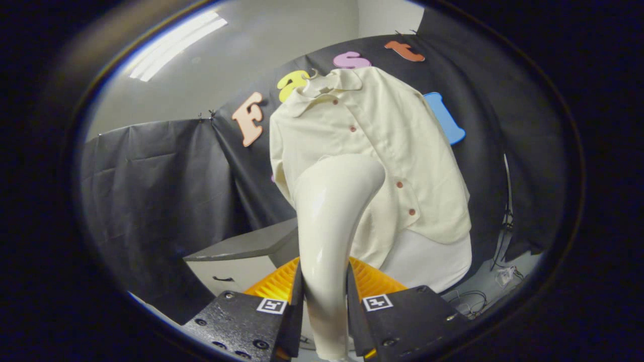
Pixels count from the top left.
> What's the depth of the glossy cream plastic garment steamer @ 329,221 in this frame?
114 mm
> How far away does the cream button-up fabric shirt @ 367,151 sit from the point where this was shot?
340 mm
> What distance separates the spot at 190,141 from the camera?
738 mm
> Is the spot at 348,102 in excess of 200 mm from the lens? (yes/no)
yes
